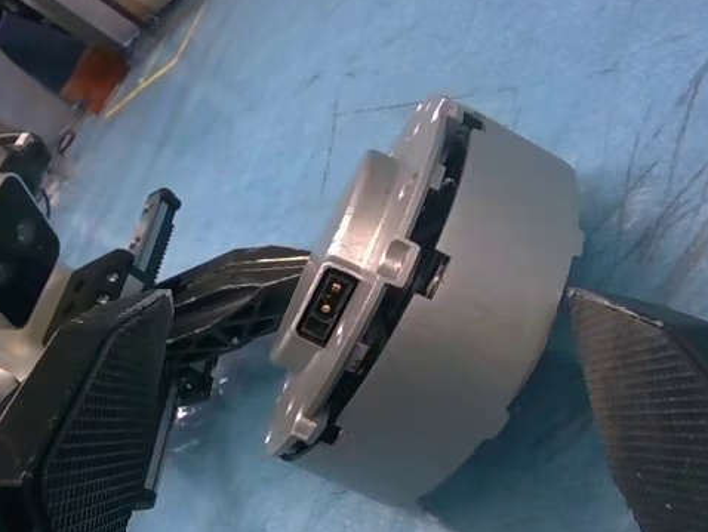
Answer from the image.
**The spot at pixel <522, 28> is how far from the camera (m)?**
About 0.215 m

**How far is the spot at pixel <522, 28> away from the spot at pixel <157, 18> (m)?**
About 0.838 m

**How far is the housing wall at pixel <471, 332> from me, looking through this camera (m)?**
About 0.109 m

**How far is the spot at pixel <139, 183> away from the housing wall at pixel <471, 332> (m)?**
About 0.543 m

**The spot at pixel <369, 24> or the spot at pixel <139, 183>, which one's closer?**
The spot at pixel <369, 24>

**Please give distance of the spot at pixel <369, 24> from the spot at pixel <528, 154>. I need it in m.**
About 0.225 m

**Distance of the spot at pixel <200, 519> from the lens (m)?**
About 0.233 m

